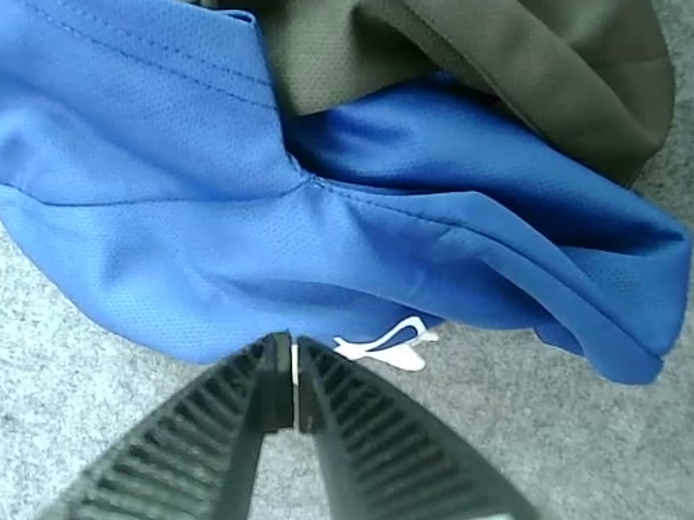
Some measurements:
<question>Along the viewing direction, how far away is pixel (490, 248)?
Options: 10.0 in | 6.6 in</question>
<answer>6.6 in</answer>
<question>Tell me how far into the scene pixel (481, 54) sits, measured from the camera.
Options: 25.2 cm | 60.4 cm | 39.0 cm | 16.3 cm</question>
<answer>16.3 cm</answer>
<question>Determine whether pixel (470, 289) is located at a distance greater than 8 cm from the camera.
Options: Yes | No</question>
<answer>Yes</answer>
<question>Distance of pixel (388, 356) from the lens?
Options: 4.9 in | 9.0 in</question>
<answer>9.0 in</answer>
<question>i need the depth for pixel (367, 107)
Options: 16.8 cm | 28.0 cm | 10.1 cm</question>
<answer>16.8 cm</answer>
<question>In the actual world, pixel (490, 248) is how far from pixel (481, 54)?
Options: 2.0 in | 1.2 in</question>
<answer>2.0 in</answer>
